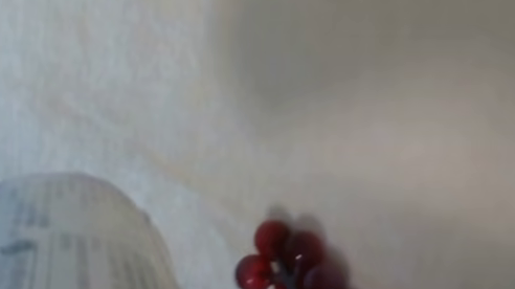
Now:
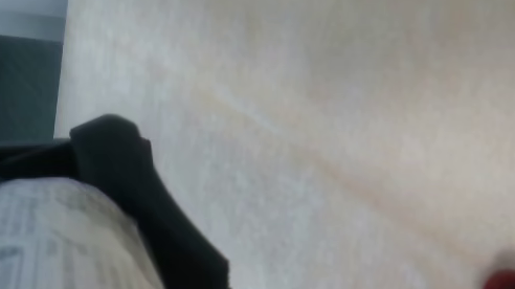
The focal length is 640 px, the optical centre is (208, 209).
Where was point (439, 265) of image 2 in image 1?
[233, 225]
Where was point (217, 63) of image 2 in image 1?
[60, 72]
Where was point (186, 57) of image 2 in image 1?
[35, 68]
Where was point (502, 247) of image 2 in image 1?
[271, 204]
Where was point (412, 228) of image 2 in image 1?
[213, 198]
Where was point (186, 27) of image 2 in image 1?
[33, 42]
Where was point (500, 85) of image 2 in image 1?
[258, 77]
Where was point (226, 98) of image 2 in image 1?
[70, 103]
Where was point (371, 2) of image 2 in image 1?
[168, 15]
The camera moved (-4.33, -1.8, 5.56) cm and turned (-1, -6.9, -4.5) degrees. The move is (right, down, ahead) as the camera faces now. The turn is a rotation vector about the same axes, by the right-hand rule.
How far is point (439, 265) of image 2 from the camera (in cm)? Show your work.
Match in image 1: (233, 225)
Lens distortion: small
Corrected for the turn = (233, 225) rotated by (1, 6.9, 4.5) degrees = (310, 219)
Parallax in x = 310 - 439 = -129 px
Pixels from centre = 310 - 208 = 102 px
Depth = (focal length * move right - pixels from centre * move ahead) / parallax = (640 * (-4.33) - 102 * 5.56) / (-129) = (-2771.2 - 567.12) / (-129) = -3338.32 / (-129) = 25.9 cm
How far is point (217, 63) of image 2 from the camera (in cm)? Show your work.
Match in image 1: (60, 72)
Lens distortion: small
Corrected for the turn = (60, 72) rotated by (1, 6.9, 4.5) degrees = (150, 55)
Parallax in x = 150 - 217 = -67 px
Pixels from centre = 150 - 208 = -58 px
Depth = (focal length * move right - pixels from centre * move ahead) / parallax = (640 * (-4.33) - (-58) * 5.56) / (-67) = (-2771.2 - (-322.48)) / (-67) = -2448.72 / (-67) = 36.5 cm
